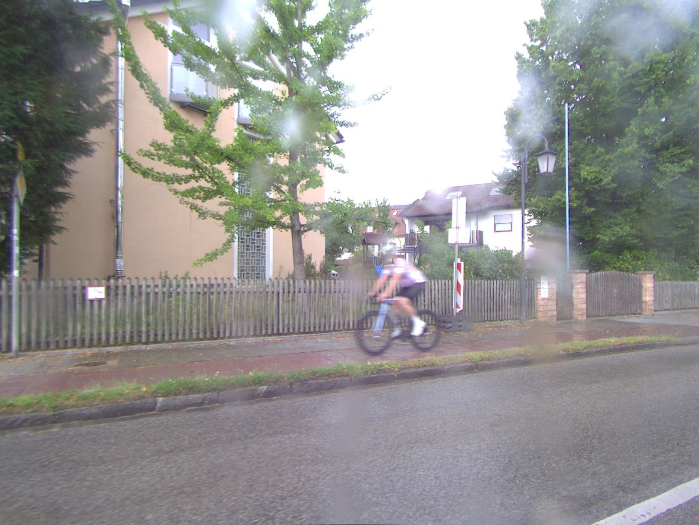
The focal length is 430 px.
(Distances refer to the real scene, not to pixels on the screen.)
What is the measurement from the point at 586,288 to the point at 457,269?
5897 millimetres

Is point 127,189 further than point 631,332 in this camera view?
Yes

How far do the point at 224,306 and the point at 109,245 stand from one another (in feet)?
19.7

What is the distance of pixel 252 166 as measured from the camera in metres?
8.47

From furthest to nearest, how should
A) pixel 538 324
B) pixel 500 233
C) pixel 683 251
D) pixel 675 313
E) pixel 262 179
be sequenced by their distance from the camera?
pixel 500 233 > pixel 683 251 > pixel 675 313 > pixel 538 324 > pixel 262 179

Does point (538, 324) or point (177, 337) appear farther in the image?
point (538, 324)

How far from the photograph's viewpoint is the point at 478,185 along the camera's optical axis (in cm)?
3967

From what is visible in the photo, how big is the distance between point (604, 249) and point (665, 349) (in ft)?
30.4

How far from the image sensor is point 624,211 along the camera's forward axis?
578 inches

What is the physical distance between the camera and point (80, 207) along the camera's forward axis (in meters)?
11.6

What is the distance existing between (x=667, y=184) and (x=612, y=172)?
1844 millimetres

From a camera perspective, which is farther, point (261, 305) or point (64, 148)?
point (261, 305)

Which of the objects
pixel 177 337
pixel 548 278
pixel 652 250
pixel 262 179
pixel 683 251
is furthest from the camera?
pixel 683 251

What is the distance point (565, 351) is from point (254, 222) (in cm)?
665

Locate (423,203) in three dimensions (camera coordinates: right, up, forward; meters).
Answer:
(6.59, 5.07, 38.48)

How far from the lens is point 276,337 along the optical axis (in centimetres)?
787

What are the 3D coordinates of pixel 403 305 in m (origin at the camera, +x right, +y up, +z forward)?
(0.87, -0.67, 6.97)

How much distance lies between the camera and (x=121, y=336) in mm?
6740

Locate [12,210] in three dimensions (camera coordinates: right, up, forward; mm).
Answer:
(-5292, 777, 6848)

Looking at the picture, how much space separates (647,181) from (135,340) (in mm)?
17636

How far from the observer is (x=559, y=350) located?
24.2 ft

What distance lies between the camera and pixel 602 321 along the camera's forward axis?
11566mm

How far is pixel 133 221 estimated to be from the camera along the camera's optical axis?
501 inches
